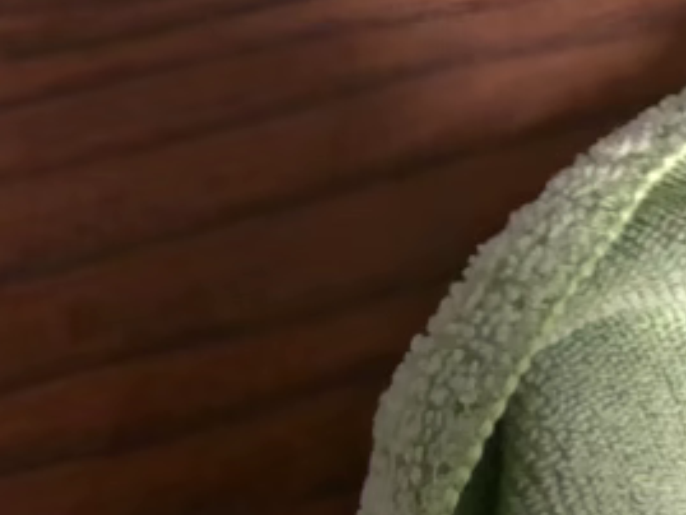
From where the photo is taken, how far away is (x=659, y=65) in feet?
0.403

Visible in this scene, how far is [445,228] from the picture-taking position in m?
0.114

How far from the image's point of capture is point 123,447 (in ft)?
0.342

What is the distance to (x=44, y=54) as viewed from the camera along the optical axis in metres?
0.111

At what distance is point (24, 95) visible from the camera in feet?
0.360

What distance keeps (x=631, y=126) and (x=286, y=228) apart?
48 millimetres

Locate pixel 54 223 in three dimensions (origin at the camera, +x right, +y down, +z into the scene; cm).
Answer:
(-3.4, -0.4, 10.7)

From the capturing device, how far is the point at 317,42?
116 mm

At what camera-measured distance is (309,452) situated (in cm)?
10.7

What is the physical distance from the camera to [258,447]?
0.348ft

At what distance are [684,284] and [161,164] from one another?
0.234ft

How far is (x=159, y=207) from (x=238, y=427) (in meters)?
0.029

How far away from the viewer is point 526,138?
0.387 feet

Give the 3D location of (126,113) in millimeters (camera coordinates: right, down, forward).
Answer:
(-26, -18, 111)

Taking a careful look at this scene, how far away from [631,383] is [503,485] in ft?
0.074

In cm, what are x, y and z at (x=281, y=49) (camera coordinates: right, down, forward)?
(-0.7, -2.7, 11.5)

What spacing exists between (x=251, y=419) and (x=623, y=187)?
0.181 feet

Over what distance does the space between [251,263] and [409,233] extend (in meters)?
0.021
